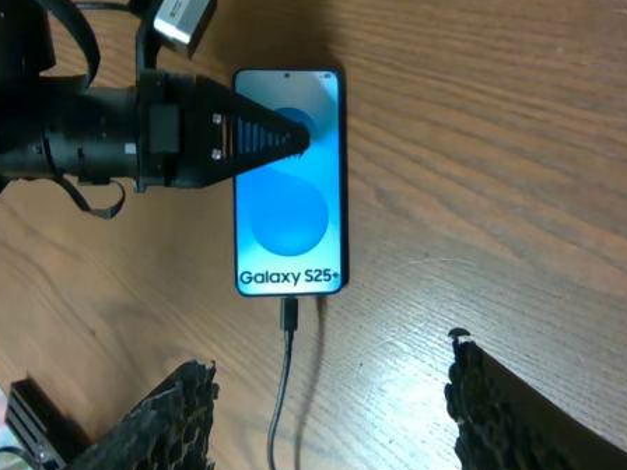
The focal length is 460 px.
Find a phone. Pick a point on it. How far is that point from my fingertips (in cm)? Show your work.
Where the fingertips would meet: at (314, 391), depth ≈ 9.5 cm
Phone: at (289, 192), depth ≈ 31.7 cm
Ahead = object depth - fingertip depth = 31.7 - 9.5 = 22.2 cm
Right of the fingertips ≈ -1.8 cm
Down from the fingertips ≈ -5.7 cm
Total distance = sqrt(ahead^2 + right^2 + down^2) = sqrt(22.2^2 + (-1.8)^2 + (-5.7)^2) = 23.0 cm
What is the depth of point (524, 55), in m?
0.257
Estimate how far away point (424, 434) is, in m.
0.292
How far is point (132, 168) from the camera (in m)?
0.263
